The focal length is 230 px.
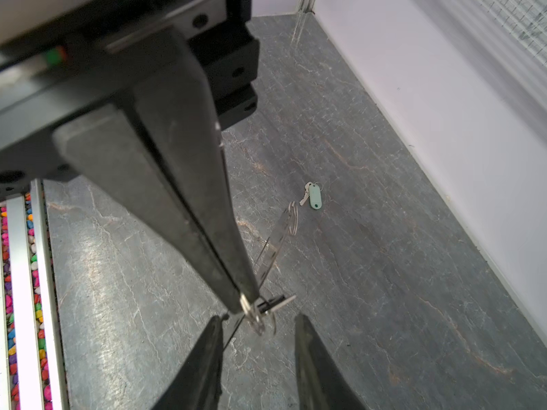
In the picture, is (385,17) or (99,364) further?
(385,17)

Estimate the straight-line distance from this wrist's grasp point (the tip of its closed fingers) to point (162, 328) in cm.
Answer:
28.1

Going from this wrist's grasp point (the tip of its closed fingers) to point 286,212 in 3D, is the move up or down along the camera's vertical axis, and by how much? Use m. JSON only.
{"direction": "up", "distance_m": 0.037}

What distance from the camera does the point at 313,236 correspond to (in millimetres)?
417

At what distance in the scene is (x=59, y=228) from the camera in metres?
0.318

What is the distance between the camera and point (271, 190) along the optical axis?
0.431 m

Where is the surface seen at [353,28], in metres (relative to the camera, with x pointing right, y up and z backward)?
(0.210, 0.437, -0.618)

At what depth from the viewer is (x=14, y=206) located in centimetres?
31.3

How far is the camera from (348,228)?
0.441m

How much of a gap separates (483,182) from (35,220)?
2.576ft

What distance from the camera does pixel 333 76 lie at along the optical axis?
0.597 meters

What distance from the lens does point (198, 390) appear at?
2.69 inches

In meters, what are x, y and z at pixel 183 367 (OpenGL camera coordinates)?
(-0.029, -0.048, -0.072)

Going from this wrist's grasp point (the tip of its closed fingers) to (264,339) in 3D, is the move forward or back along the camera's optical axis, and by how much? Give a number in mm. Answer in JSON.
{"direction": "forward", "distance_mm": 242}

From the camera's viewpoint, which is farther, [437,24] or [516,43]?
[437,24]

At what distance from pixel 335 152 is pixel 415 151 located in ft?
0.685

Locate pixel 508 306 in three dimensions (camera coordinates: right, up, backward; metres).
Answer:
(0.432, -0.175, -0.464)

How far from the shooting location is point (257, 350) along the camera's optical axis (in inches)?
13.02

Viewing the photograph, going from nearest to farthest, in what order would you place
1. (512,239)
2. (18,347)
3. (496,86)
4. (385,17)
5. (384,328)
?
(18,347)
(384,328)
(496,86)
(512,239)
(385,17)

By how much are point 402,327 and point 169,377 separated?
36.1 cm

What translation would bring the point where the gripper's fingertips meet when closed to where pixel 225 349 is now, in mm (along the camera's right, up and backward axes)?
(-62, -139, -224)

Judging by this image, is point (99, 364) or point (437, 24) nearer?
point (99, 364)

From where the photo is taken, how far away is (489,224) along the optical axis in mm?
493

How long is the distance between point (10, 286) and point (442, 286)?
67.5 cm

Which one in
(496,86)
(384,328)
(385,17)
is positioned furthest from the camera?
(385,17)

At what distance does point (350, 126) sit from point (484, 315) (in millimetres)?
416

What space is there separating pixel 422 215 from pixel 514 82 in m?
0.249
